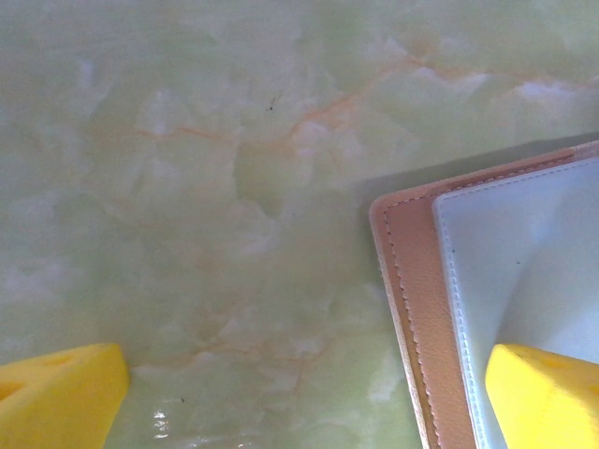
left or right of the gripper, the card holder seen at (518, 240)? Right.
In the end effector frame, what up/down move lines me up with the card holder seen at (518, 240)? Up by 0.8 in.
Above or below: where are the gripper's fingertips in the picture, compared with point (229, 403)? Above.
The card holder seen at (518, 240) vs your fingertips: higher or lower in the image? Higher.
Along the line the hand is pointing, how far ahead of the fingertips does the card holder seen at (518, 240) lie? 0.6 in.
